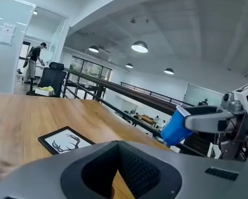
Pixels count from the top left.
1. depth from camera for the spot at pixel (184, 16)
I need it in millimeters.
2264 millimeters
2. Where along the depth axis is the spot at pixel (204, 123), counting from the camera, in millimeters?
143 millimeters
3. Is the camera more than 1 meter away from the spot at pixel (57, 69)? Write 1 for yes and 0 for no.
1
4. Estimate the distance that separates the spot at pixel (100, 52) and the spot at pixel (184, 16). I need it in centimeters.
466.9 centimeters
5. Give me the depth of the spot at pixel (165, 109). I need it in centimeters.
68.7 centimeters
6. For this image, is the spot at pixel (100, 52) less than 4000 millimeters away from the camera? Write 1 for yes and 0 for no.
0
